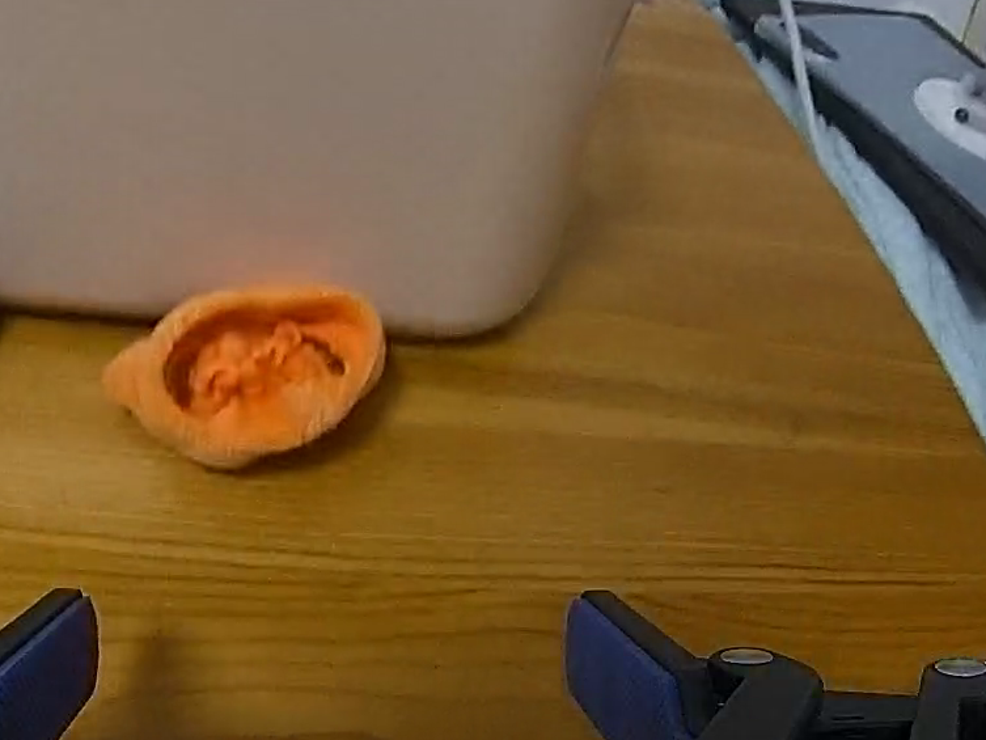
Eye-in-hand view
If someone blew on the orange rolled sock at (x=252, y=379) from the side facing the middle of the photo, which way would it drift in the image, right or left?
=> left
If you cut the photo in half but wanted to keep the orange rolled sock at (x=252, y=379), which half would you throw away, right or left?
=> right
